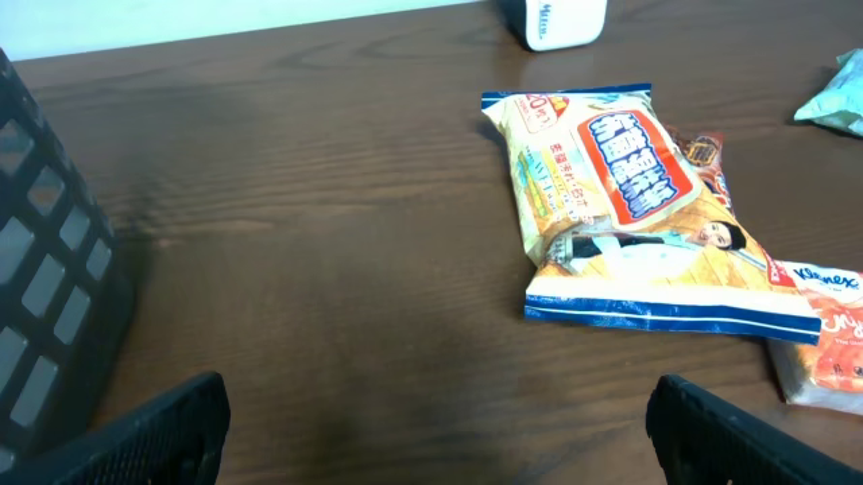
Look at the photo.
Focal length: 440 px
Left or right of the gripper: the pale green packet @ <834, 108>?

Right, that's it.

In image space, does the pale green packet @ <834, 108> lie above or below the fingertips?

In the frame, the pale green packet @ <834, 108> is above the fingertips.

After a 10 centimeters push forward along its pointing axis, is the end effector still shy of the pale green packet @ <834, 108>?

yes

